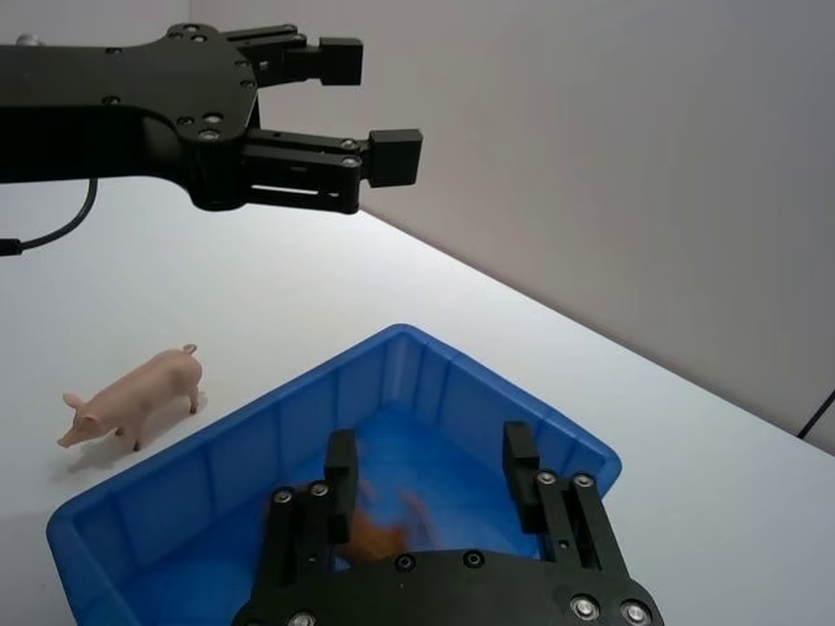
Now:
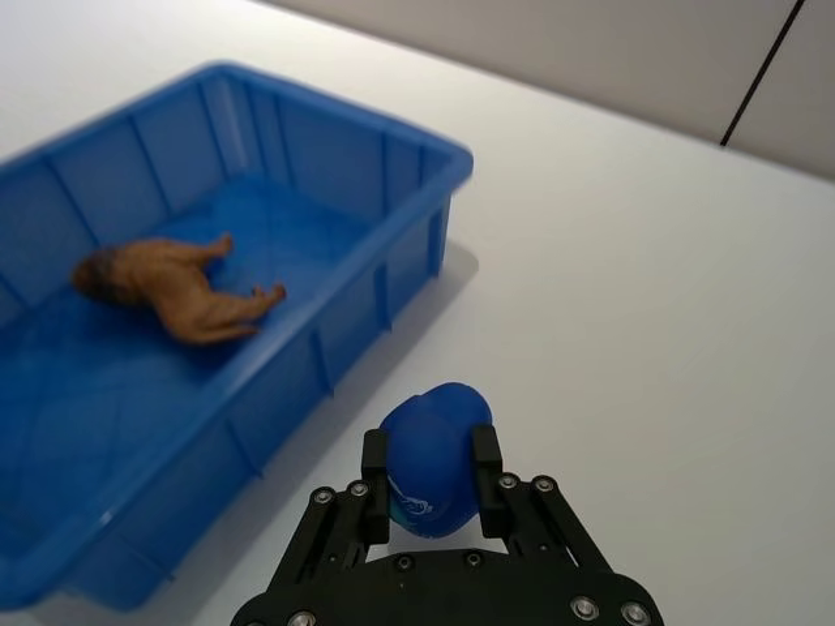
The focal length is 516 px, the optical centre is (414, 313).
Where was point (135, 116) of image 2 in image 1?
[339, 369]
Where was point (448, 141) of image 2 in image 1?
[601, 444]
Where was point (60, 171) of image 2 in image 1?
[281, 412]
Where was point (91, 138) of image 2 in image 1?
[309, 387]
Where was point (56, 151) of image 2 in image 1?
[284, 398]
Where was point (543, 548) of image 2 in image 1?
on the gripper
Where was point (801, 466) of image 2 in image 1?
out of view
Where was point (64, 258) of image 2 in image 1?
[256, 477]
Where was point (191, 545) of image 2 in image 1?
out of view
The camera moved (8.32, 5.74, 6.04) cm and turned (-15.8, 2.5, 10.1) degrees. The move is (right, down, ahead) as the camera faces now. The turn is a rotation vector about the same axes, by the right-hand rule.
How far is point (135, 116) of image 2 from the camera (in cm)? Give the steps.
In image 1: (339, 369)
Lens distortion: small
With the camera's turn undone = (339, 369) rotated by (15.8, -2.5, -10.1) degrees = (314, 241)
Shift in x = 314 − 135 = 179 px
Pixels from centre = 314 − 414 = -100 px
Depth = (focal length × move right − pixels from centre × move ahead) ÷ shift = (516 × 8.32 − (-100) × 6.04) ÷ 179 = (4293.12 − (-604)) ÷ 179 = 4897.12 ÷ 179 = 27.4 cm
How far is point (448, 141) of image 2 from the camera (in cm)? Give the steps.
In image 1: (601, 444)
Lens distortion: small
With the camera's turn undone = (601, 444) rotated by (15.8, -2.5, -10.1) degrees = (579, 268)
Shift in x = 579 − 448 = 131 px
Pixels from centre = 579 − 414 = 165 px
Depth = (focal length × move right − pixels from centre × move ahead) ÷ shift = (516 × 8.32 − 165 × 6.04) ÷ 131 = (4293.12 − 996.6) ÷ 131 = 3296.52 ÷ 131 = 25.2 cm
